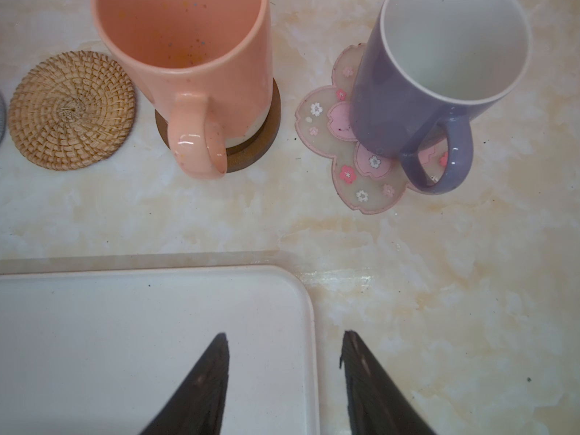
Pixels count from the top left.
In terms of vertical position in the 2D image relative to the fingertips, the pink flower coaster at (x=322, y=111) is further up.
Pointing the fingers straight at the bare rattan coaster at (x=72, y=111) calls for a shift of 19.0 cm left and 6.4 cm up.
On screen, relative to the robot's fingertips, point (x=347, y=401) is lower.
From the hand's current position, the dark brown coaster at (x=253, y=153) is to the left.
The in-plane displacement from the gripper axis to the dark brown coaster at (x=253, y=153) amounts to 2.6 cm left and 3.5 cm up.
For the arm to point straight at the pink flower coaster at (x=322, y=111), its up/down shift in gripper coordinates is 6.3 cm up.
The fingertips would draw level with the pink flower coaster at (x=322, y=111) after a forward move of 17.8 cm.
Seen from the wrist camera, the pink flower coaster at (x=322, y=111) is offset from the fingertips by 3.4 cm right.
